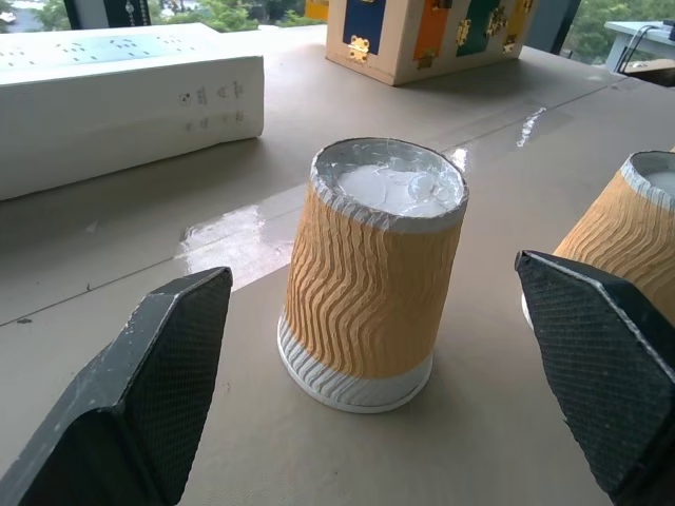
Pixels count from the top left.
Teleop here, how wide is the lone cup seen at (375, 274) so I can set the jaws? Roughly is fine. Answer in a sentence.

To grasp the lone cup seen at (375, 274), the gripper must open about 6 centimetres.

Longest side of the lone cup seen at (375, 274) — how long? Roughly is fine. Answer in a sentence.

Along its longest axis, the lone cup seen at (375, 274) measures 10 centimetres.

